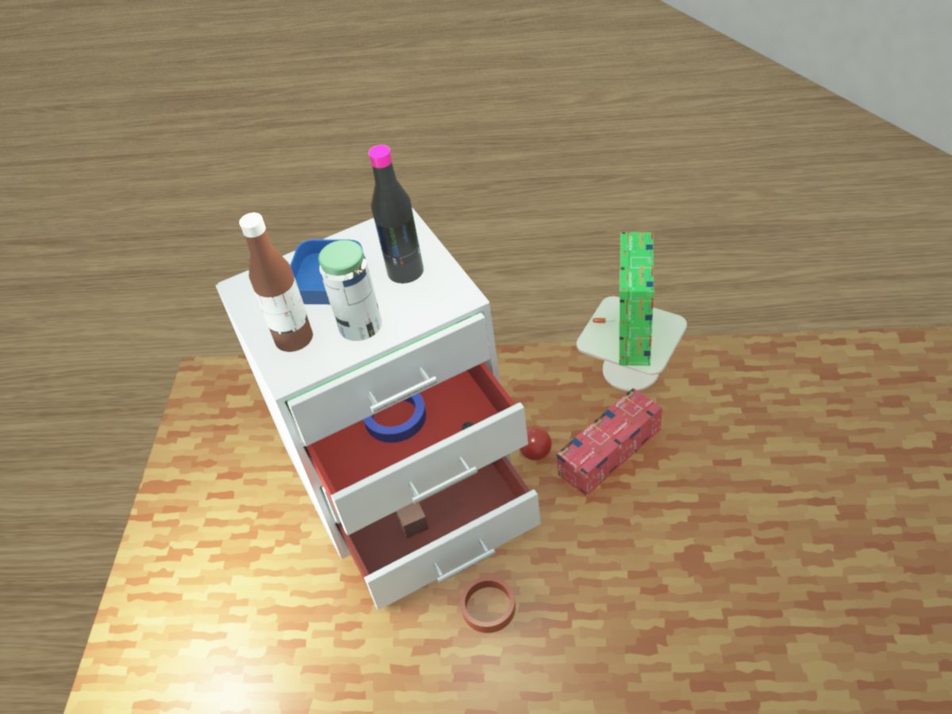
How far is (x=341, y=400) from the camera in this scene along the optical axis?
139.5 centimetres

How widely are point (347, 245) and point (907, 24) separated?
2759 mm

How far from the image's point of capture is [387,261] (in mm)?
1456

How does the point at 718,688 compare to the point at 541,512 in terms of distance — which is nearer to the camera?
the point at 718,688

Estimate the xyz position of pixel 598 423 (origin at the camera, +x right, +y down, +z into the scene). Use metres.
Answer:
(0.227, 0.123, 1.735)

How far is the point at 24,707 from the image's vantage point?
7.684 feet

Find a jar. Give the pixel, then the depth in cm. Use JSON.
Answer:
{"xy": [350, 290], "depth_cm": 132.3}

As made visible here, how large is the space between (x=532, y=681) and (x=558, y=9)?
358.8 cm

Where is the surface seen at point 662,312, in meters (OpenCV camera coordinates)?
(0.366, -0.087, 1.845)

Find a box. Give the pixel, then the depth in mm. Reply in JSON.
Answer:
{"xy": [608, 441], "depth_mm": 1705}

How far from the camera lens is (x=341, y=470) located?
1.52 metres

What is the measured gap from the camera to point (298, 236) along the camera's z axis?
3.46m

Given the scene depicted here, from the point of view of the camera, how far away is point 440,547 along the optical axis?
1561 mm

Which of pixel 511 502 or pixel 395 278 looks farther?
pixel 511 502

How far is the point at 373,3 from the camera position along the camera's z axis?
4.59 meters

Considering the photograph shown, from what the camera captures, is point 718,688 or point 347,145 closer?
point 718,688

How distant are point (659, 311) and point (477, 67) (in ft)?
8.41

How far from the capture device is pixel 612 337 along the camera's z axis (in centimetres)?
181.6

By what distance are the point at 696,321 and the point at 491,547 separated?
154.9cm
